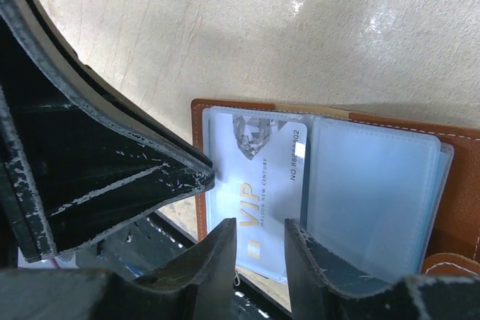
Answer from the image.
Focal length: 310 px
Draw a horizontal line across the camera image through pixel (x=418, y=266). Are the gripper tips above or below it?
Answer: above
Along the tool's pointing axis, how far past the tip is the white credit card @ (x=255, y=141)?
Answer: 3.6 cm
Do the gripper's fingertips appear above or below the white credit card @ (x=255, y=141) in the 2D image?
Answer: below
